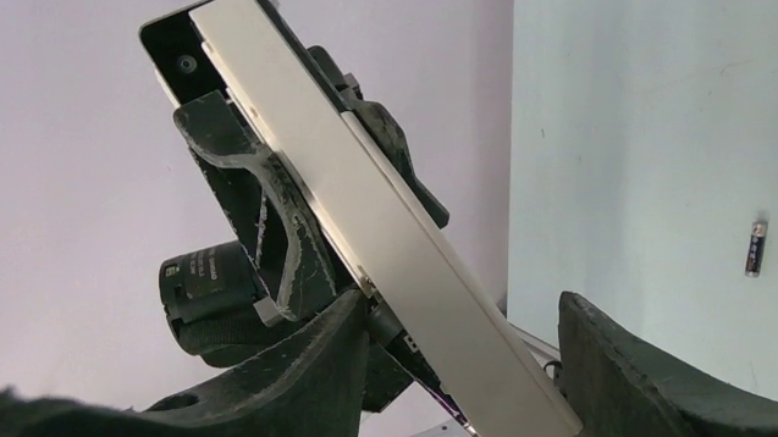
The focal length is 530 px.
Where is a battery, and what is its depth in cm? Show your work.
Location: (757, 237)
Edge pixels: (752, 275), (761, 221)
Span in the image = √((761 - 752)² + (275 - 221)²) = 55 px
Physical span ≈ 4.2 cm
Distance = focal length · physical span / span in the image = 530 · 4.2 / 55 = 40.5 cm
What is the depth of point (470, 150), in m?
0.811
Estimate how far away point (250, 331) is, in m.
0.280
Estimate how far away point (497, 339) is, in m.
0.118
